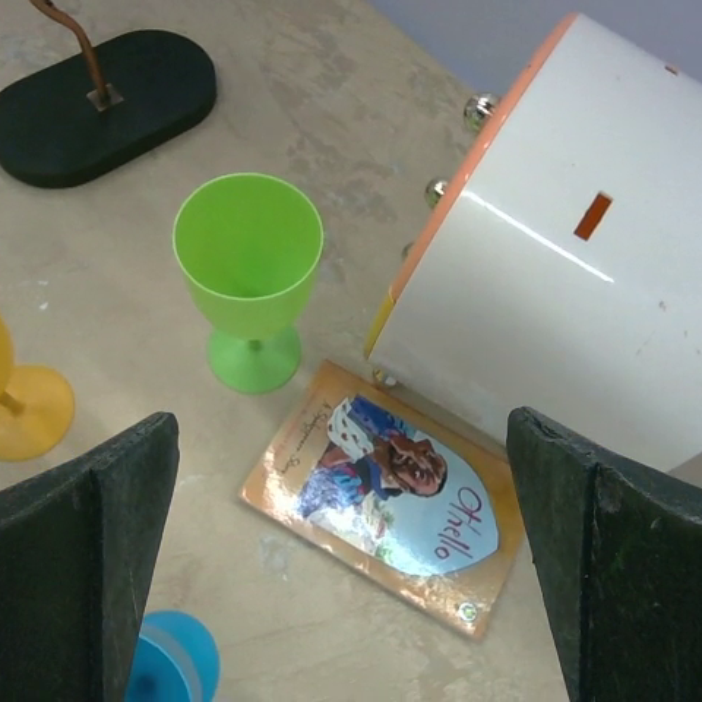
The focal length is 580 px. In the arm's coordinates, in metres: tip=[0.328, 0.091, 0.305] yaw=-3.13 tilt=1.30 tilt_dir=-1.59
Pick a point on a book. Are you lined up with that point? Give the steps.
Book: at (379, 493)
Going straight down, the gripper lands at: (293, 540)
Gap right in the image ~ 0.062 m
Gap up in the image ~ 0.034 m
Image right, in the arm's axes = (cos(yaw), sin(yaw)) = (cos(-3.13), sin(-3.13)) = (-1.000, -0.012)
Image up, in the arm's axes = (-sin(yaw), cos(yaw)) = (0.012, -1.000)
Move = gap right * image right + gap up * image up = 0.062 * (-1.000, -0.012) + 0.034 * (0.012, -1.000) = (-0.062, -0.035) m
New position = tip + move = (0.328, 0.091) + (-0.062, -0.035) = (0.266, 0.056) m
Length of the move = sqrt((-0.062)**2 + (-0.035)**2) = 0.071 m
Lined up (within 0.02 m)? 0.071 >= 0.02, so no
